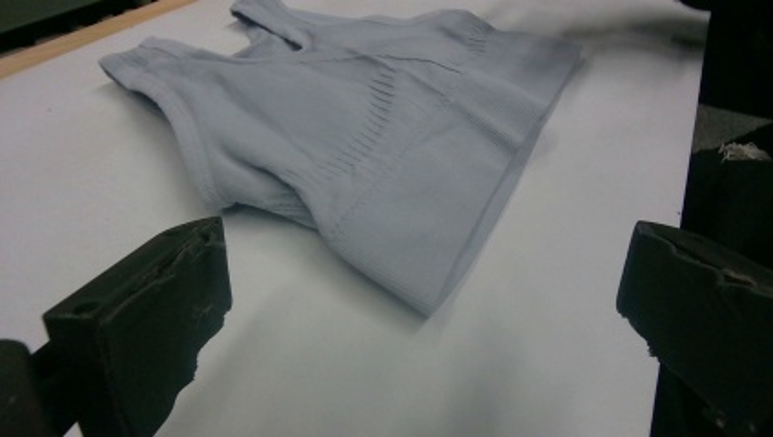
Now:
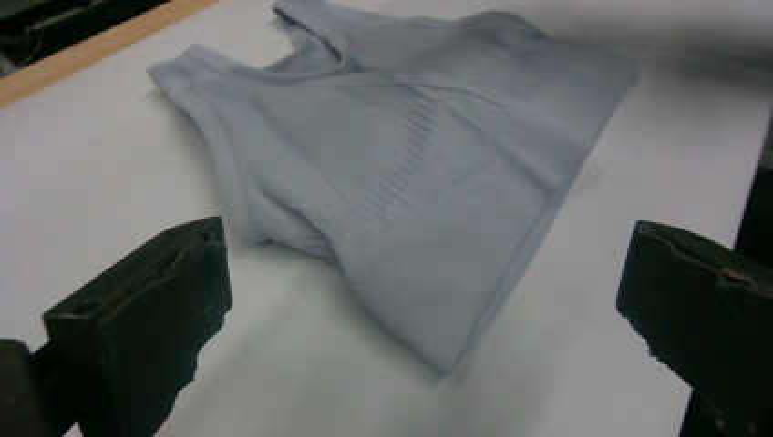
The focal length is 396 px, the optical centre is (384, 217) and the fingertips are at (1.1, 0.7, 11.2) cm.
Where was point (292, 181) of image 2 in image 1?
[258, 142]
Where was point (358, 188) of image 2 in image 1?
[326, 148]
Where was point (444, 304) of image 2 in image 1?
[420, 248]
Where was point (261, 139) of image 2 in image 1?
[224, 108]
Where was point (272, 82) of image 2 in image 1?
[233, 62]
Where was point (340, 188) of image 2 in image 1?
[307, 148]
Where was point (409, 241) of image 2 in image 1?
[381, 192]
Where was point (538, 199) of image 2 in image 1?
[503, 157]
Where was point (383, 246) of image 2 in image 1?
[355, 196]
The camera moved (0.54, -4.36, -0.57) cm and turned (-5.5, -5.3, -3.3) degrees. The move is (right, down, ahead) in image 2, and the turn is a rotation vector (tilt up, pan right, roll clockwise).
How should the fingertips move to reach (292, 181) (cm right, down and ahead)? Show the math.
In image 1: (258, 142)
Lens distortion: small
With the camera's turn undone = (258, 142) rotated by (5.5, 5.3, 3.3) degrees = (300, 98)
Parallax in y = 98 - 181 = -83 px
Pixels from centre = 98 - 217 = -119 px
Depth = (focal length × move down - pixels from centre × move ahead) / parallax = (396 × (-4.36) - (-119) × (-0.57)) / (-83) = (-1726.56 - 67.83) / (-83) = -1794.39 / (-83) = 21.6 cm
Right of the camera = (x - centre x) × depth / focal length = (292 - 384) × 21.6 / 396 = -5.0 cm
Down from the camera = (y - centre y) × depth / focal length = (181 - 217) × 21.6 / 396 = -2.0 cm
From the fingertips = (right, down, depth) - fingertips = (-5.0, -2.0, 21.6) - (1.1, 0.7, 11.2) = (-6.1, -2.7, 10.4) cm
Between the fingers? no
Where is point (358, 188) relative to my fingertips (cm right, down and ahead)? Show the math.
In image 1: (326, 148)
Lens distortion: small
With the camera's turn undone = (326, 148) rotated by (5.5, 5.3, 3.3) degrees = (367, 107)
Parallax in y = 107 - 188 = -81 px
Pixels from centre = 107 - 217 = -110 px
Depth = (focal length × move down - pixels from centre × move ahead) / parallax = (396 × (-4.36) - (-110) × (-0.57)) / (-81) = (-1726.56 - 62.7) / (-81) = -1789.26 / (-81) = 22.1 cm
Right of the camera = (x - centre x) × depth / focal length = (358 - 384) × 22.1 / 396 = -1.5 cm
Down from the camera = (y - centre y) × depth / focal length = (188 - 217) × 22.1 / 396 = -1.6 cm
From the fingertips = (right, down, depth) - fingertips = (-1.5, -1.6, 22.1) - (1.1, 0.7, 11.2) = (-2.6, -2.3, 10.9) cm
Between the fingers? no
